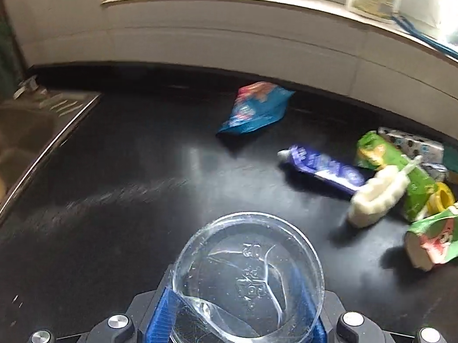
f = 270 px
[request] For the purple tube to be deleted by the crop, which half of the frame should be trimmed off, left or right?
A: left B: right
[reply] B
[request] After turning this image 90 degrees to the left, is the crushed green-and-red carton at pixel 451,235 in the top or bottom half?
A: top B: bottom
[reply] A
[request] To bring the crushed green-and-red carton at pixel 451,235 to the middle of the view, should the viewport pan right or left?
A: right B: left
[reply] A
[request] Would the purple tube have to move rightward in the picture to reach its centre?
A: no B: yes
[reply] A
